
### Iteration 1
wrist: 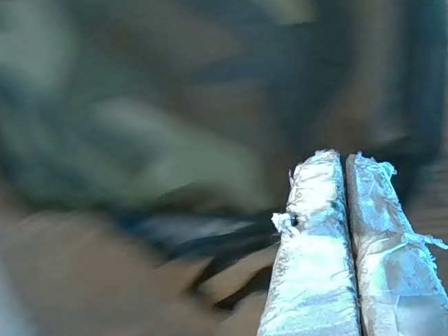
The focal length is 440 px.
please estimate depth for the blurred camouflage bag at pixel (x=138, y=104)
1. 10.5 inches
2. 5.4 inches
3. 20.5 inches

1

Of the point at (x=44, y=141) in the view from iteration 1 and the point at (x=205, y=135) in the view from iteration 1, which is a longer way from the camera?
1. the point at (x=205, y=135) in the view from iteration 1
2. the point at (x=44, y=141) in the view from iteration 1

2

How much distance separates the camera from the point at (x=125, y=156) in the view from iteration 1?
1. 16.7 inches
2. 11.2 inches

2


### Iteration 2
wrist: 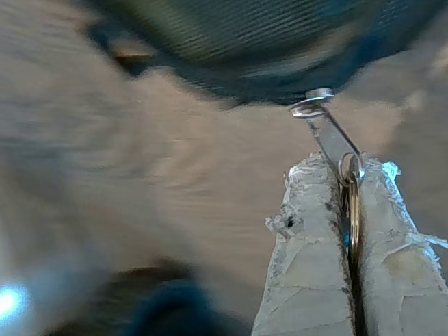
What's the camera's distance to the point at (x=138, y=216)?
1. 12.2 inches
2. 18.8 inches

2

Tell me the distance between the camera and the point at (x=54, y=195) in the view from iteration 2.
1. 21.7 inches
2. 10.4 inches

1

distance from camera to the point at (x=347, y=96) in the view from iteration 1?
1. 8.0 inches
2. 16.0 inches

1

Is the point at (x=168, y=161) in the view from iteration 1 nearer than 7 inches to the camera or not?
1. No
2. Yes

1

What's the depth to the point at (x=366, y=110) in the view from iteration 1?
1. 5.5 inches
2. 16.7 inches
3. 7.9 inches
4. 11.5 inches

3

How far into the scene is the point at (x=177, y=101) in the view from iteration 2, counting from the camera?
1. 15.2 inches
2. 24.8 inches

1

